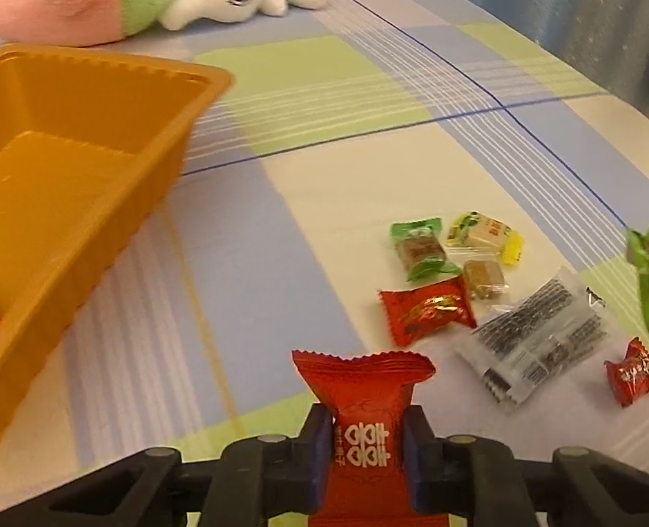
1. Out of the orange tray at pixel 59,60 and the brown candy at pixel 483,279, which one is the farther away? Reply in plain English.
The orange tray is further.
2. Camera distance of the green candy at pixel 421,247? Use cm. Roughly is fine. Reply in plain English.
28 cm.
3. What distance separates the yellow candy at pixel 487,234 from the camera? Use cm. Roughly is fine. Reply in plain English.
That's 29 cm.
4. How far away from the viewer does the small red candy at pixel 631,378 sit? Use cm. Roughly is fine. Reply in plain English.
Somewhere near 22 cm.
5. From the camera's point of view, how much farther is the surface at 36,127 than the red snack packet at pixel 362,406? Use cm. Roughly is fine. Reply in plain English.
Around 20 cm, I think.
